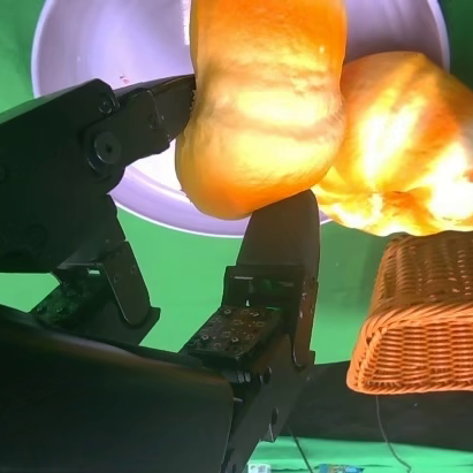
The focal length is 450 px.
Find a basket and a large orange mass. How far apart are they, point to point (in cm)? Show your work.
Basket: at (443, 284), depth ≈ 28.8 cm
Large orange mass: at (414, 172), depth ≈ 19.4 cm
Offset in the image plane ≈ 7.5 cm
Depth offset = 28.8 - 19.4 = 9.4 cm
Distance = √(offset in the image plane² + depth offset²) = √(7.5² + 9.4²) = 12.0 cm
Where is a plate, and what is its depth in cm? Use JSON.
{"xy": [123, 43], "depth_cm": 20.5}
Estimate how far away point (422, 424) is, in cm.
85.3
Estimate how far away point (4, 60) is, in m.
0.216
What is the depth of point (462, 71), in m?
0.224
